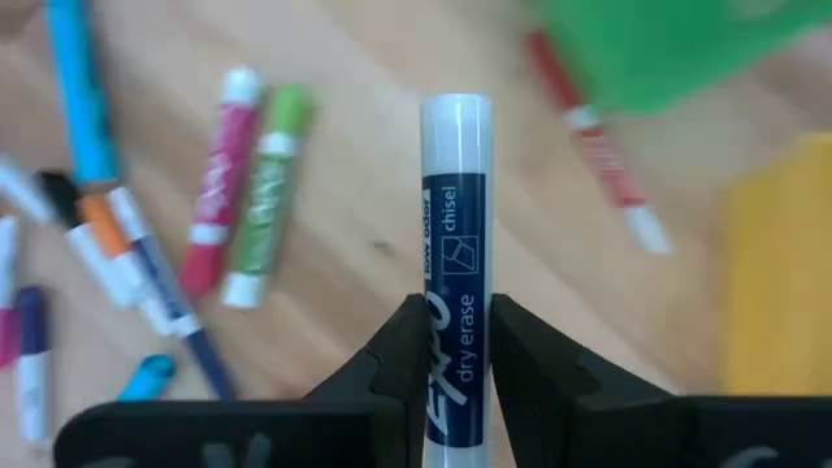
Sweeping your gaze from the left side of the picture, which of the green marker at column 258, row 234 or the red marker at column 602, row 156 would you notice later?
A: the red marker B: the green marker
A
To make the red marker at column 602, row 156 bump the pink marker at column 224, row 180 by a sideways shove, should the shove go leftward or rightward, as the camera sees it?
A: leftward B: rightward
A
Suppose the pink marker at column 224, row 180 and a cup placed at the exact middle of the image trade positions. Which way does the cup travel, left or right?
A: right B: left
B
